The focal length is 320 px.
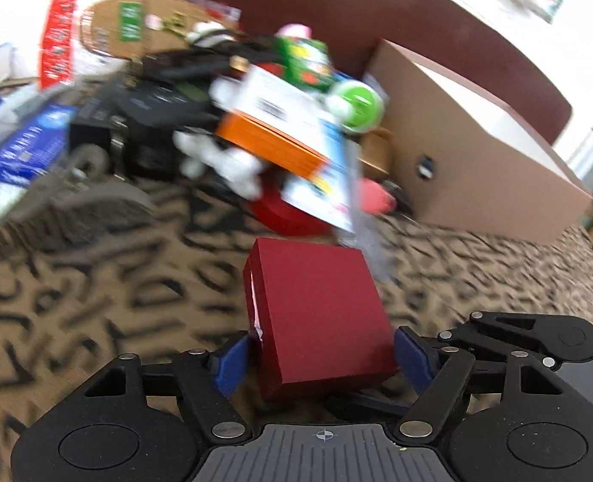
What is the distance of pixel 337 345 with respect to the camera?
13.6cm

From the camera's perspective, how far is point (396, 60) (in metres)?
0.356

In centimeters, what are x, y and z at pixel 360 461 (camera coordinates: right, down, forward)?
(1.1, 4.1, 4.8)

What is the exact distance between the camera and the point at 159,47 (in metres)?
0.236

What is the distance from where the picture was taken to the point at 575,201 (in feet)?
1.010

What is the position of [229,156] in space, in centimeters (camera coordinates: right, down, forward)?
(-4.2, -5.2, 19.0)

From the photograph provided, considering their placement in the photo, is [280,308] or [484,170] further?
[484,170]

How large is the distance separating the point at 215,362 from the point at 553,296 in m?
0.427

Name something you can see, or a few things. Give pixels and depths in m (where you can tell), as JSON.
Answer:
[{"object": "green-capped bottle", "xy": [356, 103], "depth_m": 0.325}, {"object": "blue packet", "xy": [27, 146]}, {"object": "dark red box", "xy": [318, 312], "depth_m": 0.144}, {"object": "cardboard container", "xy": [480, 154], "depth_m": 0.238}]

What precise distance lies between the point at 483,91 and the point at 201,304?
56.9 centimetres

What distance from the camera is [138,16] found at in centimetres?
20.5

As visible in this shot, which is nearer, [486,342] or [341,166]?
[486,342]

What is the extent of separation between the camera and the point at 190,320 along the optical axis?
16.7 centimetres

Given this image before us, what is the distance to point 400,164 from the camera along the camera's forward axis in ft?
1.132

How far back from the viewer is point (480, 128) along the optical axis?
230mm

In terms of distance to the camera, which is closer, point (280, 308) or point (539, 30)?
point (280, 308)

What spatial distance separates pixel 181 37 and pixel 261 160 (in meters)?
0.192

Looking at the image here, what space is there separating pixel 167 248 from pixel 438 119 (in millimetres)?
274
